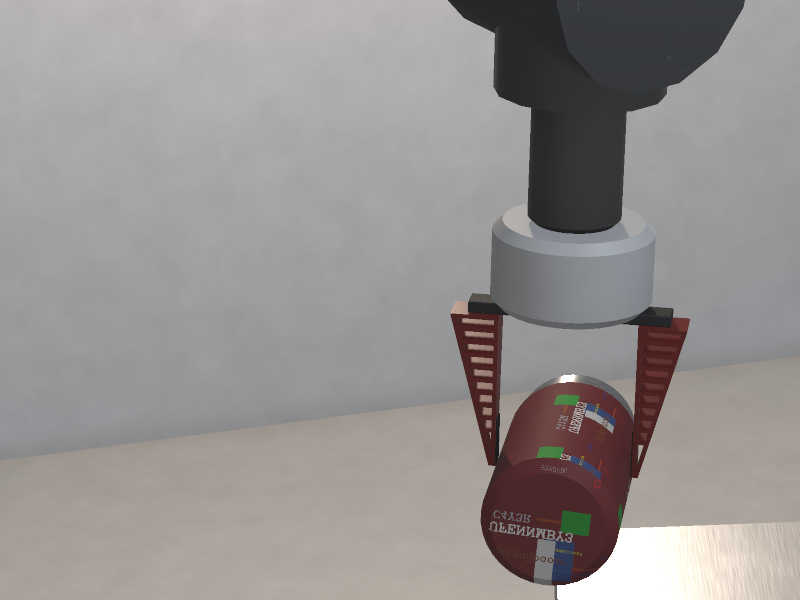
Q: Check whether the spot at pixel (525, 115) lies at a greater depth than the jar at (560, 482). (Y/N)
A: Y
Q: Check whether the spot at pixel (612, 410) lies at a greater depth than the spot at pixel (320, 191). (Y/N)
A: N
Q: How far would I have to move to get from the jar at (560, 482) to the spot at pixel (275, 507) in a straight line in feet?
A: 8.3 feet
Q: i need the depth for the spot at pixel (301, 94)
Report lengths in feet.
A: 12.8 feet
